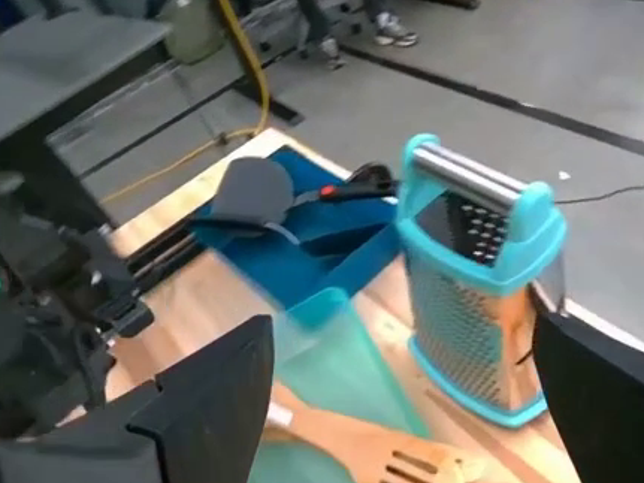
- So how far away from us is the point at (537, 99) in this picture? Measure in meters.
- about 2.164 m
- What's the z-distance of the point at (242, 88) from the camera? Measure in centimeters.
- about 298.6 cm
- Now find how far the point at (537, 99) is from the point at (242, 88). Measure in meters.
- about 1.706 m
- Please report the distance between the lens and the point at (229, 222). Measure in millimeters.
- about 664 mm
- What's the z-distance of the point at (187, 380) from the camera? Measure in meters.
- about 0.074 m
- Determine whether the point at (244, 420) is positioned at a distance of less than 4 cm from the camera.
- no
